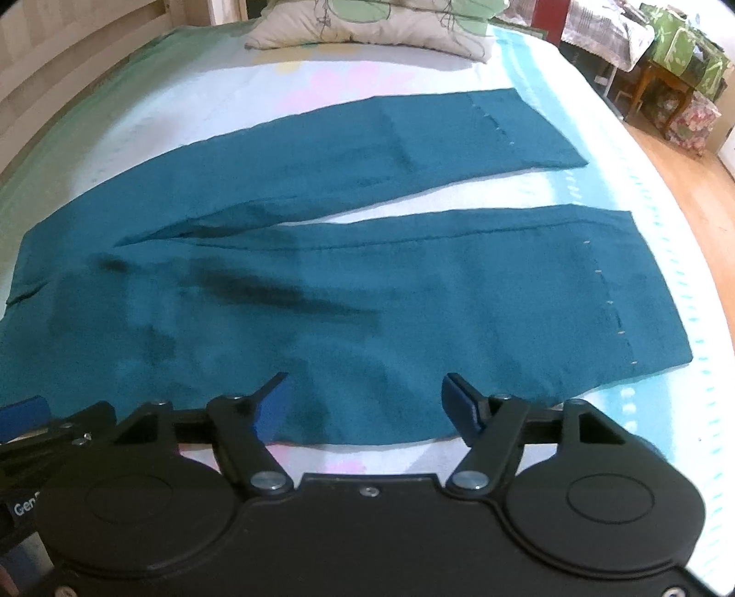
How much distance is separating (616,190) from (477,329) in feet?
1.083

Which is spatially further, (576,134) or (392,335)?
(576,134)

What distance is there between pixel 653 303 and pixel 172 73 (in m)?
1.003

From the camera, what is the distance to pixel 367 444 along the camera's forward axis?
23.8 cm

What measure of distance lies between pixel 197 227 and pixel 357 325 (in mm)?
202

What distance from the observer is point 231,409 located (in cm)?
8.6

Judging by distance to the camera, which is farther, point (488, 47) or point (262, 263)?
point (488, 47)

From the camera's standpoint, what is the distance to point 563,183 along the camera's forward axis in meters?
0.373

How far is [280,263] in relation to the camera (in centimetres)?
30.6

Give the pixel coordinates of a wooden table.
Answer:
[671, 78]

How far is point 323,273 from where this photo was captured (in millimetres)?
300

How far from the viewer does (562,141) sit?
16.77 inches

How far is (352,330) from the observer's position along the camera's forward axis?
0.281 m

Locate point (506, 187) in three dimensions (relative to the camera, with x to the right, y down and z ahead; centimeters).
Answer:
(15.2, -14.1, 36.2)

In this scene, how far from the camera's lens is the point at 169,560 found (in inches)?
1.34

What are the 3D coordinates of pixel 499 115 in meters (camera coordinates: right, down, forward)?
(0.191, -0.297, 0.445)

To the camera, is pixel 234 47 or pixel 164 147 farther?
pixel 234 47

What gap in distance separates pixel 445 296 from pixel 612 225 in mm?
251
